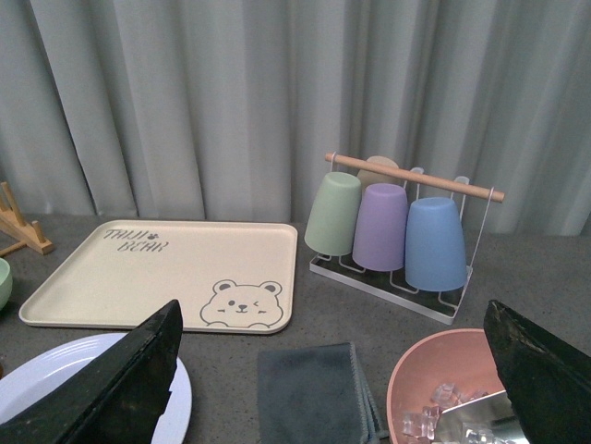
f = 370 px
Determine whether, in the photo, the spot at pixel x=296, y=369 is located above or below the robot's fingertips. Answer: The spot at pixel x=296, y=369 appears below the robot's fingertips in the photo.
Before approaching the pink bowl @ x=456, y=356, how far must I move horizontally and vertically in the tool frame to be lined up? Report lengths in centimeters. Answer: Go 15.3 centimeters to the right and 22.7 centimeters down.
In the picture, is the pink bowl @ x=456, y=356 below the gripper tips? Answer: Yes.
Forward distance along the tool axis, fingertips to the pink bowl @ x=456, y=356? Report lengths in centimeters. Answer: About 17.8 centimeters, forward only.
